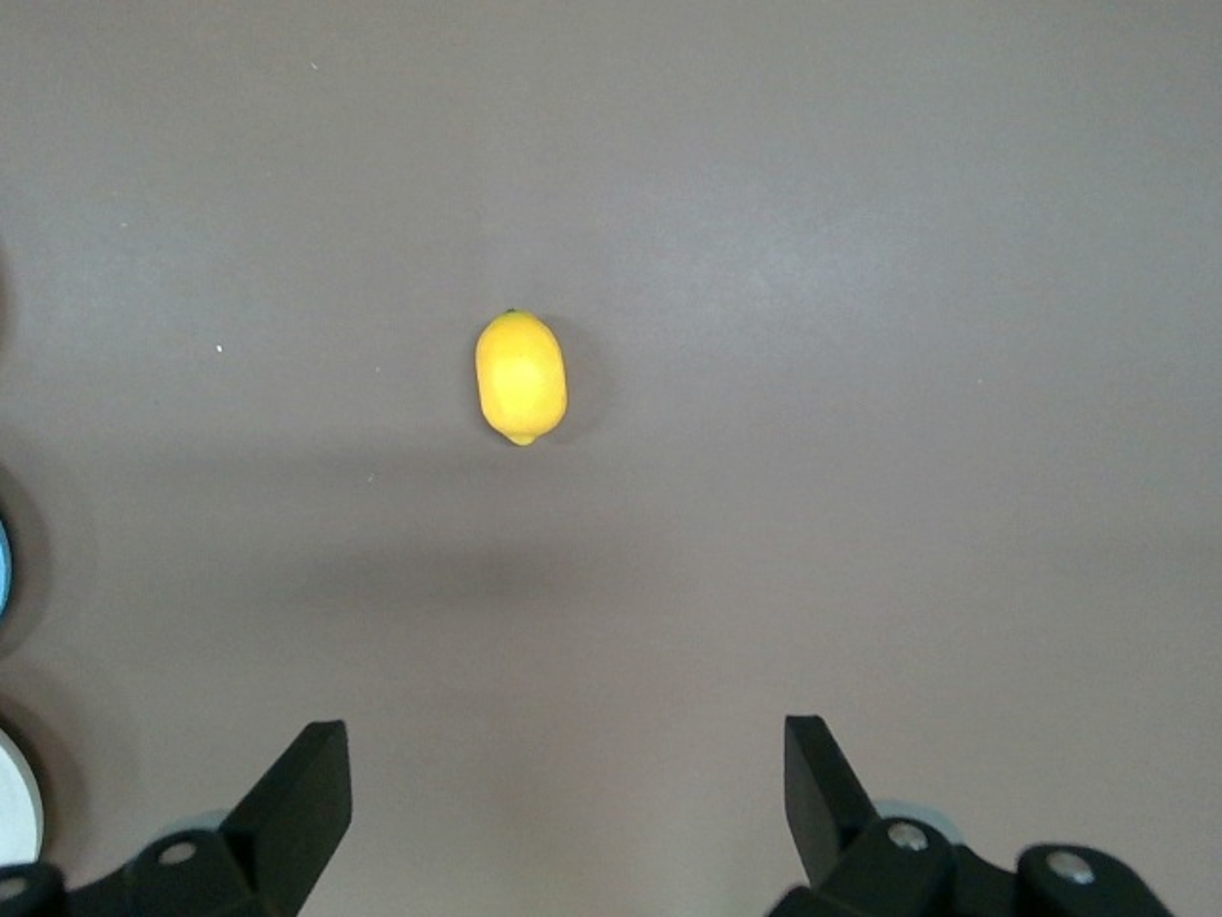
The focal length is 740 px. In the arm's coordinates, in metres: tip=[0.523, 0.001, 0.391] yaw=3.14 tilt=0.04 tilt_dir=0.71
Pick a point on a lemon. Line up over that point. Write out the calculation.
Lemon: at (520, 363)
Where the gripper would land: (611, 467)
Gap right in the picture ≈ -0.056 m
Gap up in the picture ≈ 0.078 m
Picture right, in the arm's axes = (cos(yaw), sin(yaw)) = (cos(3.14), sin(3.14)) = (-1.000, 0.002)
Picture up, in the arm's axes = (-sin(yaw), cos(yaw)) = (-0.002, -1.000)
Move = gap right × picture right + gap up × picture up = -0.056 × (-1.000, 0.002) + 0.078 × (-0.002, -1.000) = (0.056, -0.078) m
New position = tip + move = (0.523, 0.001) + (0.056, -0.078) = (0.579, -0.077) m
Distance to move = √(0.056² + (-0.078)²) = 0.096 m
Lined up before the move (within 0.02 m)? 0.096 ≥ 0.02, so no
